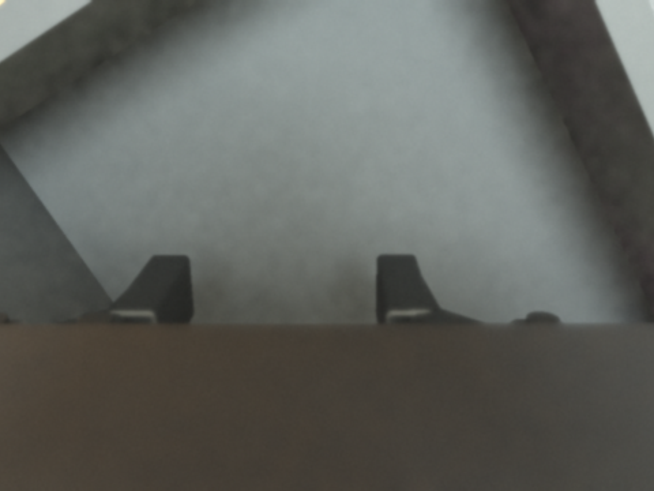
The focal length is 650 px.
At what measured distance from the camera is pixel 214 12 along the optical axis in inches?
6.08

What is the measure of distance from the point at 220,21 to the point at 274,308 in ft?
0.243

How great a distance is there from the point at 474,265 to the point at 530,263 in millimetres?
14

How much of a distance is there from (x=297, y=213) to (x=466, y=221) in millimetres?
43

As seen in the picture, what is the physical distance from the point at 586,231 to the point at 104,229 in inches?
4.91

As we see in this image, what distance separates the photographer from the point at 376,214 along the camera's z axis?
0.168 m

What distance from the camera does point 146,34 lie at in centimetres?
15.6

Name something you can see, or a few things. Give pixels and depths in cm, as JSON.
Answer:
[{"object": "bin", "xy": [312, 162], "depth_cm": 16.4}]

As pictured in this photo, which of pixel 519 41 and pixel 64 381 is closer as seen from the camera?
pixel 64 381

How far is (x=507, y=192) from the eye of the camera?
16.5 centimetres

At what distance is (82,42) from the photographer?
127mm

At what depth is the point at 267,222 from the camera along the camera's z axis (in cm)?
16.9

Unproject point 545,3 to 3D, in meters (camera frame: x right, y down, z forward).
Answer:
(0.042, -0.046, 0.125)

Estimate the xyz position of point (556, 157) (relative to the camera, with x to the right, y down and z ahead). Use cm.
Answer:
(5.7, -2.2, 16.2)

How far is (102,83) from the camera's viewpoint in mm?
160

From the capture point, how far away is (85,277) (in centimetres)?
17.1
